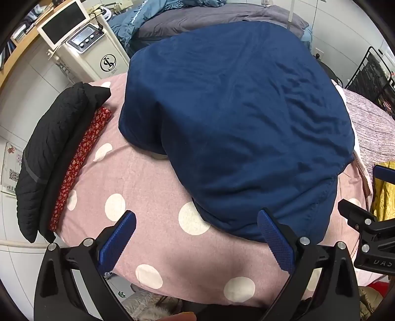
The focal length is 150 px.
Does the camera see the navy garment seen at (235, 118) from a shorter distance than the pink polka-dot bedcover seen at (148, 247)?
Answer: yes
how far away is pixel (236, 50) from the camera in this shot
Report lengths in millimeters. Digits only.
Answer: 206
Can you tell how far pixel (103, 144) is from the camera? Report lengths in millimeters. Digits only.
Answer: 406
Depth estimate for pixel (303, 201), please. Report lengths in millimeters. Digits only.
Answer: 211
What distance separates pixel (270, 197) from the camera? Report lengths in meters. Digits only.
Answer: 0.209
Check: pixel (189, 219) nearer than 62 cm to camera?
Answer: yes
